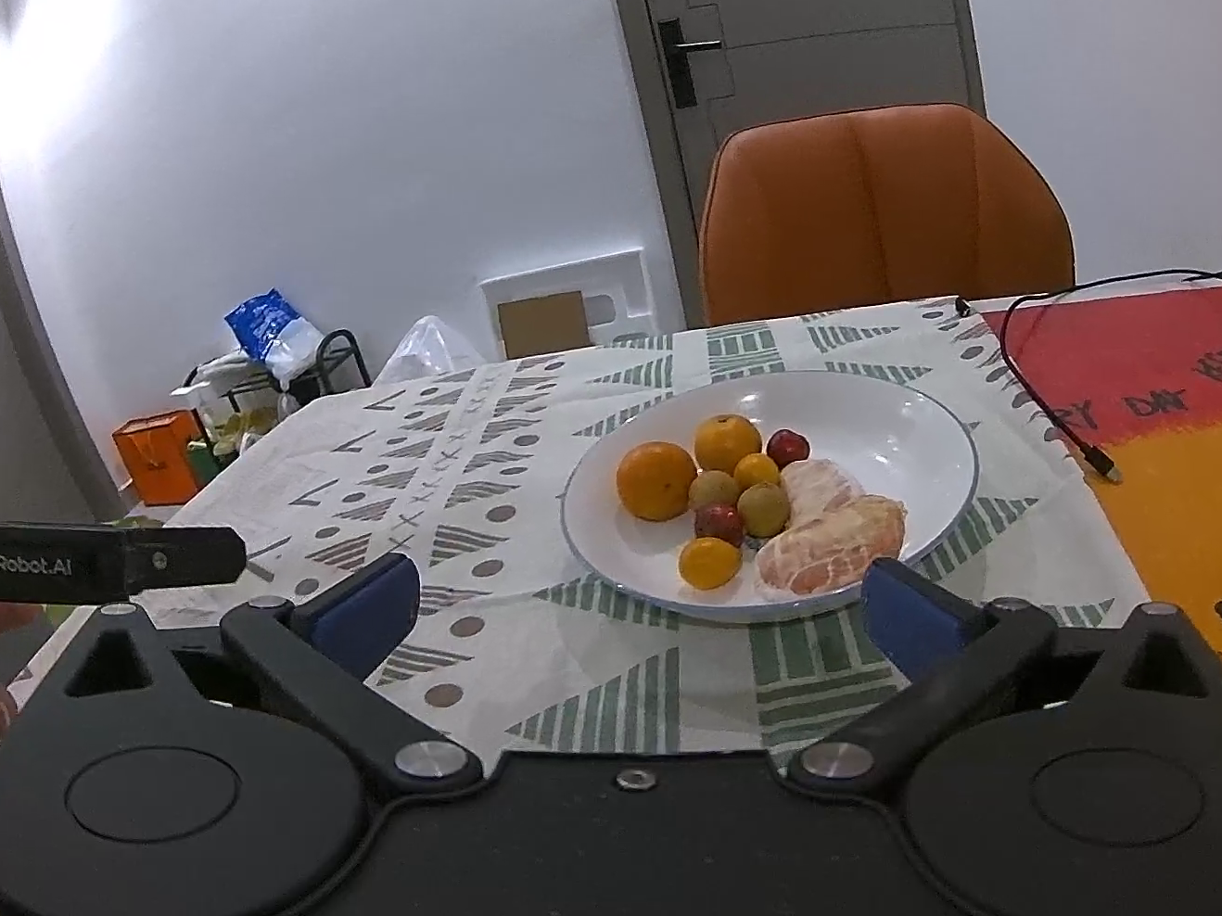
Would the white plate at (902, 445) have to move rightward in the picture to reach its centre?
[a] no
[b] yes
[a]
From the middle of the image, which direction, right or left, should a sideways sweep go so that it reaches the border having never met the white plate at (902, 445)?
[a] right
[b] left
[b]
